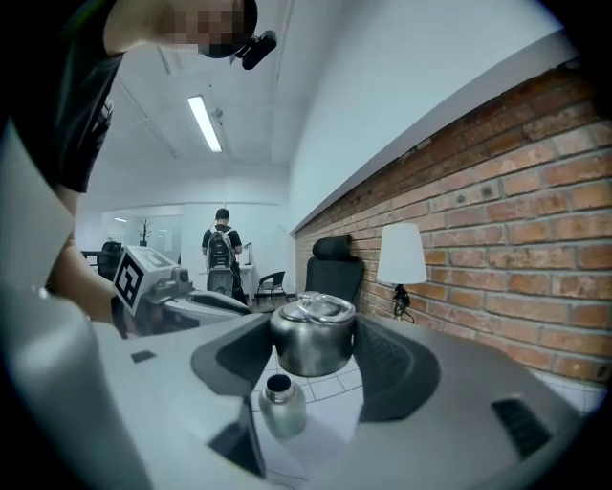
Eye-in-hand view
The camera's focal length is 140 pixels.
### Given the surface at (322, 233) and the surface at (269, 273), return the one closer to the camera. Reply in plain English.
The surface at (322, 233) is nearer the lens.

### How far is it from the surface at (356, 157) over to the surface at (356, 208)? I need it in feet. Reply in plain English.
I'd say 1.1 feet.

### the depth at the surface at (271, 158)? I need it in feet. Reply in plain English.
Close to 10.2 feet.

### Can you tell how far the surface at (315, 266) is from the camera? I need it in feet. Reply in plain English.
Somewhere near 3.7 feet.

